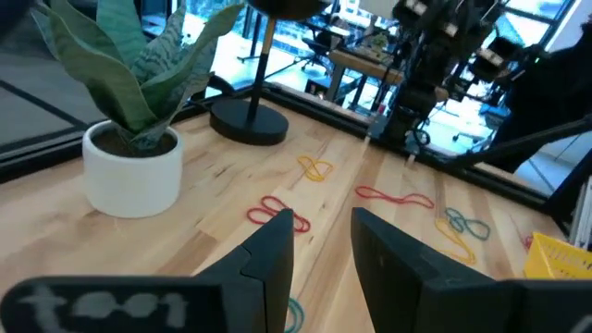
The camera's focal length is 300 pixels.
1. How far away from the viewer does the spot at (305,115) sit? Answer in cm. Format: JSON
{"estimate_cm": 74.7}
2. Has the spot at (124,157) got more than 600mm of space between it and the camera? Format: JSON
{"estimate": false}
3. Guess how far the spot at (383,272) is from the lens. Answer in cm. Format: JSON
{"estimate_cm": 7.7}
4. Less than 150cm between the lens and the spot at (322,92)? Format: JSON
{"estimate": false}
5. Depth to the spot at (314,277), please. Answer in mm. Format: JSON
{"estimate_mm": 324}
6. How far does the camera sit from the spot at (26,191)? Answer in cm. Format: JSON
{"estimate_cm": 31.4}
